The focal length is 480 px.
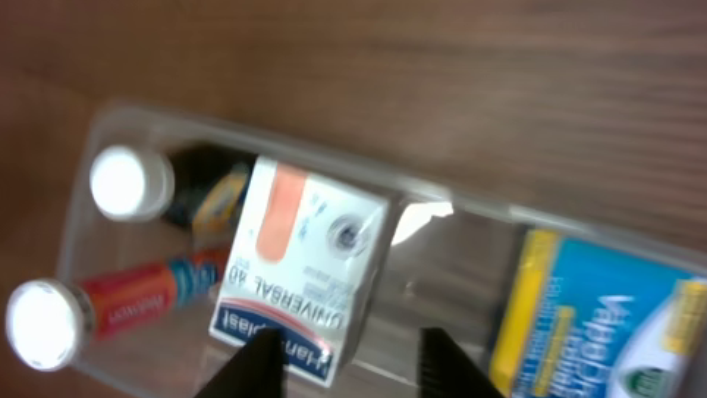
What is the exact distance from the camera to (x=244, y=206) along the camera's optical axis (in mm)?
269

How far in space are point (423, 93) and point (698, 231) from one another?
0.538ft

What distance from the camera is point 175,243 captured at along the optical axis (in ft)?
1.07

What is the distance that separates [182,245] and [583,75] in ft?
0.89

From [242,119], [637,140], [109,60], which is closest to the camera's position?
[637,140]

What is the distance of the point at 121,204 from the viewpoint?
0.20 metres

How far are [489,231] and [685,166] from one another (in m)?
0.11

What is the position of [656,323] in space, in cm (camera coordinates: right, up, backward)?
(14.1, -5.8, -22.5)

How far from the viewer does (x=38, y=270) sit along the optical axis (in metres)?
0.36

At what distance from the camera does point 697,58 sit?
0.25 metres

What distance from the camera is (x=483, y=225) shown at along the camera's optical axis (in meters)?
0.28

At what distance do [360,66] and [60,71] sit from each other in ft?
0.76

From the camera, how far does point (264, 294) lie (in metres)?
0.27

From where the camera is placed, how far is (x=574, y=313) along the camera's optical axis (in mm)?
232

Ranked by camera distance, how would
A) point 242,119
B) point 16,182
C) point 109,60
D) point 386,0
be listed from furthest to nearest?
point 16,182 → point 109,60 → point 242,119 → point 386,0

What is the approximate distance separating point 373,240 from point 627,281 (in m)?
0.12

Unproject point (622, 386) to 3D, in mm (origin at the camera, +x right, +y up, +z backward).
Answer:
(127, -88, -228)

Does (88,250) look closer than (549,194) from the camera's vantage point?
No

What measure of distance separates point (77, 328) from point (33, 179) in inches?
9.03

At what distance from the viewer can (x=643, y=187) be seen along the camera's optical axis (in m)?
0.26

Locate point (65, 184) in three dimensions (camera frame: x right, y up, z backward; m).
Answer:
(-0.215, 0.011, -0.348)

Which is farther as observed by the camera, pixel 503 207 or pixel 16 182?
pixel 16 182

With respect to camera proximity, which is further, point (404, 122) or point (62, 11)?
point (62, 11)
